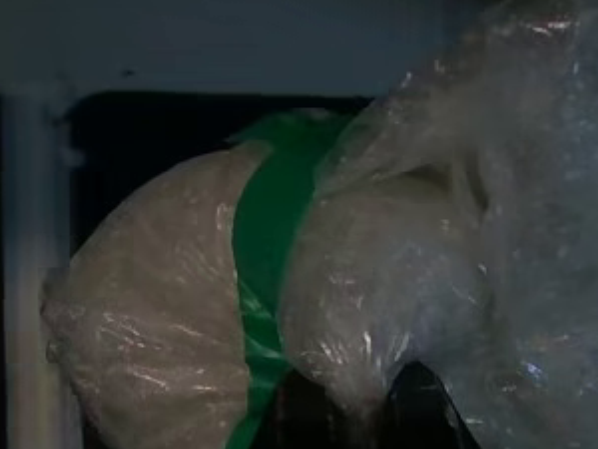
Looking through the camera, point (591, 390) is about 119 millimetres away.
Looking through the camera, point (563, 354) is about 117 millimetres away.
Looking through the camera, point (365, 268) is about 100 millimetres away.
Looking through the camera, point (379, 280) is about 99 millimetres away.
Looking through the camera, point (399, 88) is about 119 millimetres away.
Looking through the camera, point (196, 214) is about 124 millimetres away.
